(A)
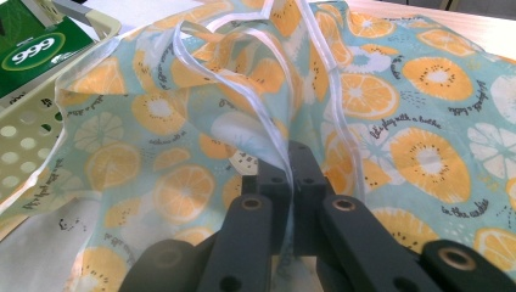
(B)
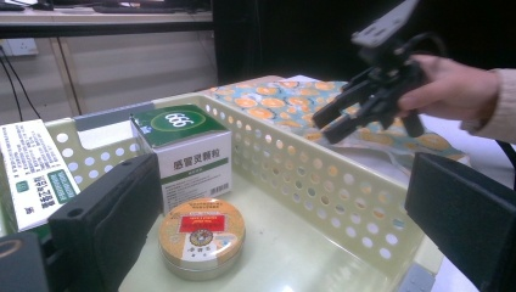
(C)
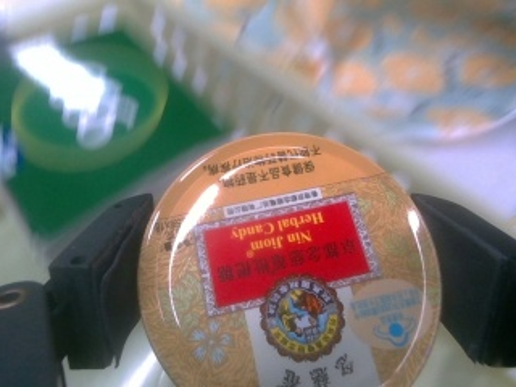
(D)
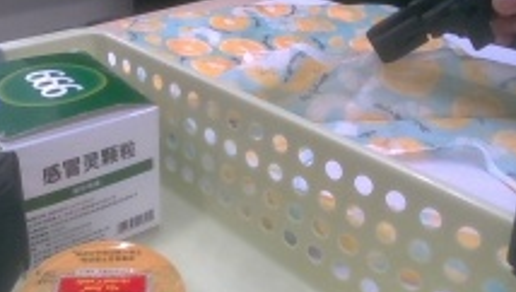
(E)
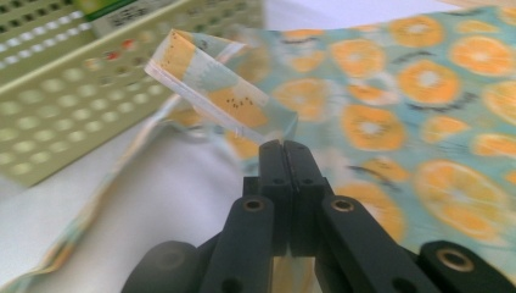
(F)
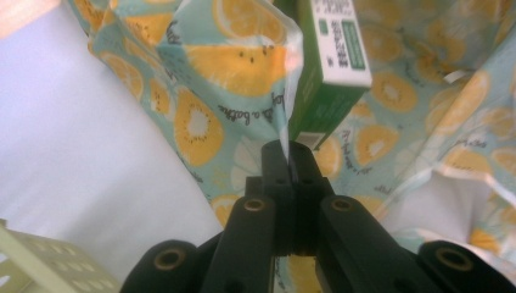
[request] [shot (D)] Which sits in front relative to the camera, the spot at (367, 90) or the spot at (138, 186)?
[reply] Should be the spot at (138, 186).
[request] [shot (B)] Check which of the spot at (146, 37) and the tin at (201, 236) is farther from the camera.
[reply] My answer is the spot at (146, 37).
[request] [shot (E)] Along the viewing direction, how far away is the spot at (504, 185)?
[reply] 16.0 cm or so.
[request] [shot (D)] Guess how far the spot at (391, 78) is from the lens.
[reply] It's about 47.3 cm away.
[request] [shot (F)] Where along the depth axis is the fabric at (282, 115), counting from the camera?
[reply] Looks like 10.8 cm.
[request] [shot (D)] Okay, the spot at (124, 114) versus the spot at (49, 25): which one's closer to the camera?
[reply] The spot at (124, 114), I think.
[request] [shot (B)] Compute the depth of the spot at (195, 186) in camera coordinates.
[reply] Approximately 25.8 cm.
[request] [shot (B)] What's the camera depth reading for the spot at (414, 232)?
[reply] It's roughly 18.6 cm from the lens.
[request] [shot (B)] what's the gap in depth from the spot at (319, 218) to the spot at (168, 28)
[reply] 94.4 cm more distance.
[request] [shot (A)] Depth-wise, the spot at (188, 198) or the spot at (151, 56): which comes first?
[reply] I'd say the spot at (151, 56).
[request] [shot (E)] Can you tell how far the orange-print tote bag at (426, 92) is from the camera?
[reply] 21.0 cm or so.
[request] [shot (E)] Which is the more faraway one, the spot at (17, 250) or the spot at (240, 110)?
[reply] The spot at (17, 250) is deeper.
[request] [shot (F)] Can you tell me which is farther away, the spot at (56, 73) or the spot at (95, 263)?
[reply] It would be the spot at (56, 73).
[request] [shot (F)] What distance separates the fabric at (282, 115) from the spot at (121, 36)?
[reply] About 12.9 cm, straight-line.
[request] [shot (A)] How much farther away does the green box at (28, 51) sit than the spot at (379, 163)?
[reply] By about 6.1 cm.
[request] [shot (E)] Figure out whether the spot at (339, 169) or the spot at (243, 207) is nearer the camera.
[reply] The spot at (243, 207), by the look of it.
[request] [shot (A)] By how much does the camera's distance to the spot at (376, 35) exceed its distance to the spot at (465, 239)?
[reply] Something like 7.8 cm.
